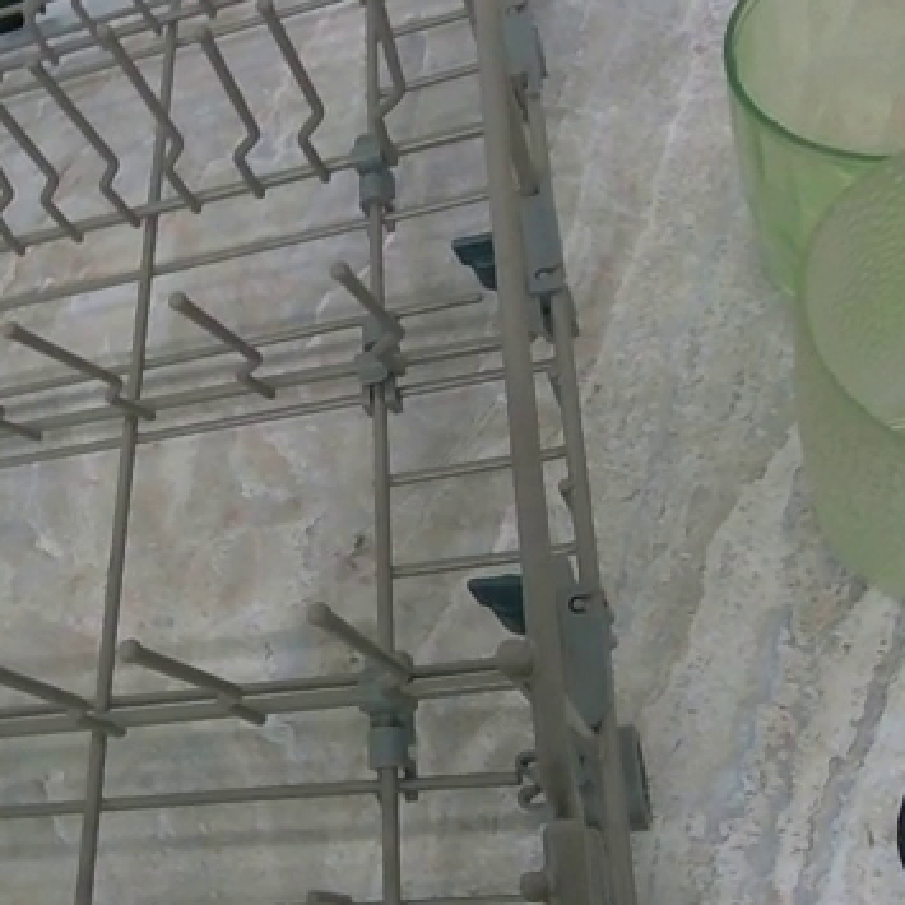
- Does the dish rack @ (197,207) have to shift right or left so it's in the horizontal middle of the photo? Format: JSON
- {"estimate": "right"}
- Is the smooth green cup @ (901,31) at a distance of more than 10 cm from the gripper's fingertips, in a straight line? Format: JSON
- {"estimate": true}
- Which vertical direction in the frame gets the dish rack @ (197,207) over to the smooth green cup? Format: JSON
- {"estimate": "up"}
